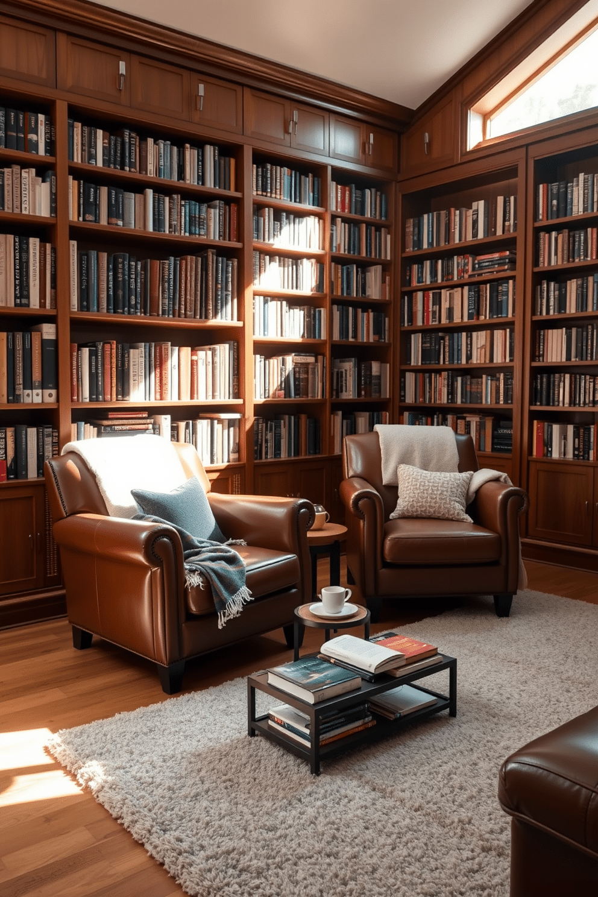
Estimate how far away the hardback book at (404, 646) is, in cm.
252.1
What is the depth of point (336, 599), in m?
2.56
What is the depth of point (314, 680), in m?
2.30
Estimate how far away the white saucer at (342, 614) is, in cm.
259.0
